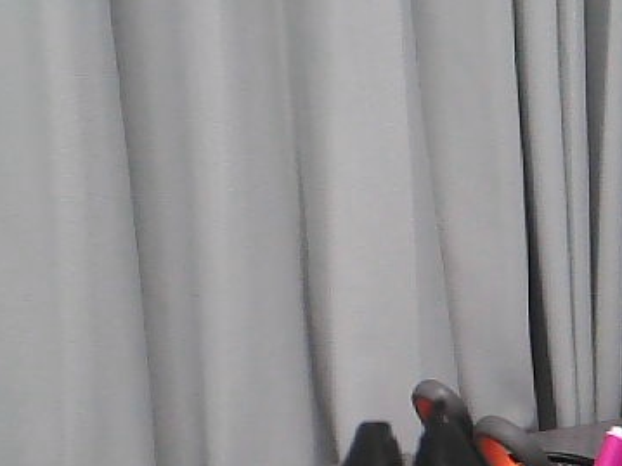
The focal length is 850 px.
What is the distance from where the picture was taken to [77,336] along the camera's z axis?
665 millimetres

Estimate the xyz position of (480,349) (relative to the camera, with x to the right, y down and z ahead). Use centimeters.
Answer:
(17.0, 11.7, 83.9)

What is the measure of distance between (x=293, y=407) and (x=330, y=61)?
300 millimetres

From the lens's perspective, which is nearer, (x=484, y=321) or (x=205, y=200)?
(x=205, y=200)

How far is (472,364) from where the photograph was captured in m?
0.840

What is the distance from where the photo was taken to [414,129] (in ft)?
2.449

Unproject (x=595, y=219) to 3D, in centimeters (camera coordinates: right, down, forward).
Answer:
(29.6, -1.5, 86.0)

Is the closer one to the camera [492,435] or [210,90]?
[492,435]

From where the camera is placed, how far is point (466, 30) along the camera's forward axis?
79.1 cm

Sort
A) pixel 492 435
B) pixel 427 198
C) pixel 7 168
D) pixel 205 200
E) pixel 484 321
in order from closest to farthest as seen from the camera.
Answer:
pixel 492 435
pixel 7 168
pixel 205 200
pixel 427 198
pixel 484 321

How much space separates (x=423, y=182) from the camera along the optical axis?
2.483 feet

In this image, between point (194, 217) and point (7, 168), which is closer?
point (7, 168)

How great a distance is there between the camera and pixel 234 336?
28.13 inches

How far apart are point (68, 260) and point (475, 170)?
1.246ft

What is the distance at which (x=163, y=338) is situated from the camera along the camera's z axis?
71.1 centimetres

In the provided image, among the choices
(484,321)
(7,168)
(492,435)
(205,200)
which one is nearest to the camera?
(492,435)

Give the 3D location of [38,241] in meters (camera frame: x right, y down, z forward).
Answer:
(-0.198, 0.006, 0.654)

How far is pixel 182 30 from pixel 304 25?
100 mm

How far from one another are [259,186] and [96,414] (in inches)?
8.56

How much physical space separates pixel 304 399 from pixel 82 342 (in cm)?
19.8

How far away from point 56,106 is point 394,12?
0.283 metres

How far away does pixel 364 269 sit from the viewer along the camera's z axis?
2.447ft

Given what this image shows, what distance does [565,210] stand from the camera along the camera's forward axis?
82.8 cm
